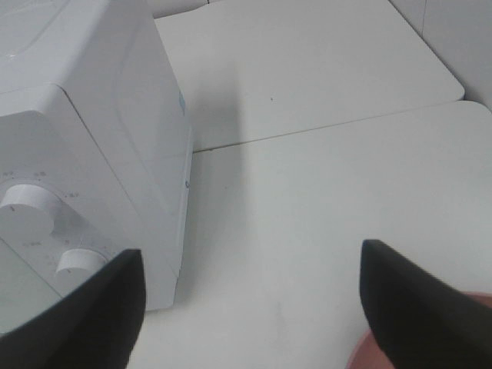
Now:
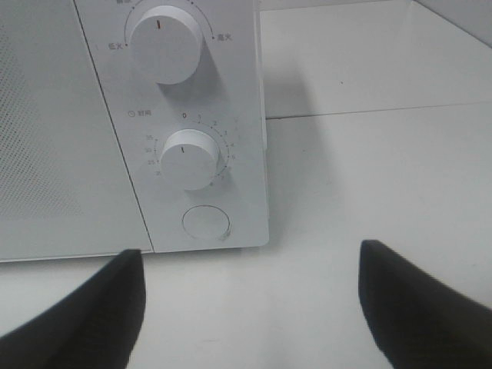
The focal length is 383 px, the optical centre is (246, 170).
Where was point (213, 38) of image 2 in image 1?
[66, 196]
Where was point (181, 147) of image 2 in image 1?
[67, 269]
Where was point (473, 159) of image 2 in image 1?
[366, 185]
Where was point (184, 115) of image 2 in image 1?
[67, 241]
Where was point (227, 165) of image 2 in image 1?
hidden
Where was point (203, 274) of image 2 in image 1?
hidden
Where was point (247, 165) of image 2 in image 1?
hidden
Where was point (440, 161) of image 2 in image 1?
[337, 191]
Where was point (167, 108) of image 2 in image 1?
[52, 239]
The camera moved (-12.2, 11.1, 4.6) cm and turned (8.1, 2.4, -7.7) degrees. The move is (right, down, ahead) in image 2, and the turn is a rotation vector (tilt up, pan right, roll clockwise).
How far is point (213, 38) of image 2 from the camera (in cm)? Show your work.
Match in image 1: (66, 196)
Lens distortion: small
Without the rotation = (66, 196) rotated by (-8.1, -2.4, 7.7) degrees = (37, 226)
Shift in y = 226 - 38 = 188 px
Pixels from centre = 226 - 170 = 56 px
Depth = (focal length * move down - pixels from centre * move ahead) / shift = (383 * 11.1 - 56 * 4.6) / 188 = (4251.3 - 257.6) / 188 = 3993.7 / 188 = 21.2 cm
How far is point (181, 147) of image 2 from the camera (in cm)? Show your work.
Match in image 1: (67, 269)
Lens distortion: small
Without the rotation = (67, 269) rotated by (-8.1, -2.4, 7.7) degrees = (22, 304)
Shift in x = 22 - 181 = -159 px
Pixels from centre = 22 - 246 = -224 px
Depth = (focal length * move right - pixels from centre * move ahead) / shift = (383 * (-12.2) - (-224) * 4.6) / (-159) = (-4672.6 - (-1030.4)) / (-159) = -3642.2 / (-159) = 22.9 cm
